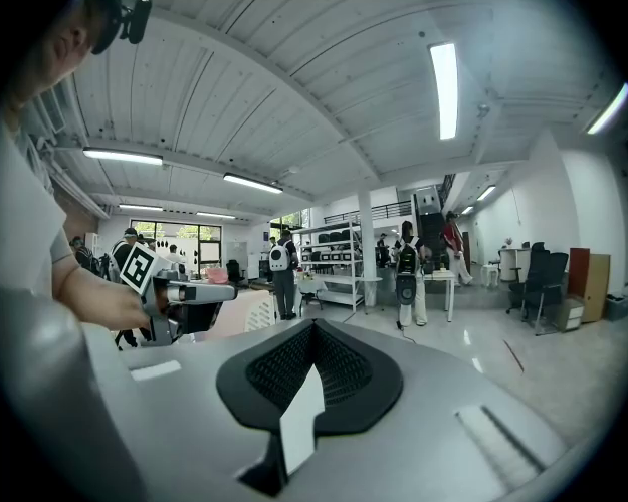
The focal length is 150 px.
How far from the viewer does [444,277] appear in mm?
1847

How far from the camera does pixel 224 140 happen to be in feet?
5.599

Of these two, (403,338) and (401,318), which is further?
(401,318)

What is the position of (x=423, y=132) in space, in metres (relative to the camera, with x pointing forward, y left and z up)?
(1.559, -1.598, 1.731)

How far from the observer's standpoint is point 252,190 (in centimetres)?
349.2

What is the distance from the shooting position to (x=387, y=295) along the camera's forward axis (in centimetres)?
308.4

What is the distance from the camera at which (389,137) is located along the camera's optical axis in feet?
5.931

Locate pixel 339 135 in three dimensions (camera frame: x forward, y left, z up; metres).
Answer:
(1.618, -0.314, 1.465)

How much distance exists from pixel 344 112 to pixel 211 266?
5910 mm

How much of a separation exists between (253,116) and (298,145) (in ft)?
2.692

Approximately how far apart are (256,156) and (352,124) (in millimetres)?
1592

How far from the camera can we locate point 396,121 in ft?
4.463

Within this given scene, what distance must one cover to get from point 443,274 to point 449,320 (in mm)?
753

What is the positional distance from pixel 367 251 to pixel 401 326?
165.3cm

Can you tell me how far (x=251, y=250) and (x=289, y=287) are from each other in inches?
139.59

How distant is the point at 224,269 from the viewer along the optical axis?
4.897m

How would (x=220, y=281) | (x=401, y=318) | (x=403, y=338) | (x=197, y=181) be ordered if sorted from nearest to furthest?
(x=403, y=338) < (x=401, y=318) < (x=197, y=181) < (x=220, y=281)

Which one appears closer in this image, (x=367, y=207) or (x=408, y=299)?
(x=408, y=299)

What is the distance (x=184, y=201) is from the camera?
3201 mm

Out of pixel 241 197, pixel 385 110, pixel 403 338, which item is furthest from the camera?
pixel 241 197

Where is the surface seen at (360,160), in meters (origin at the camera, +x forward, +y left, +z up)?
(2.195, -0.754, 1.486)

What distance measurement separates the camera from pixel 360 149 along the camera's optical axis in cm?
211.2

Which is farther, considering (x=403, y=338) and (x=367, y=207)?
(x=367, y=207)
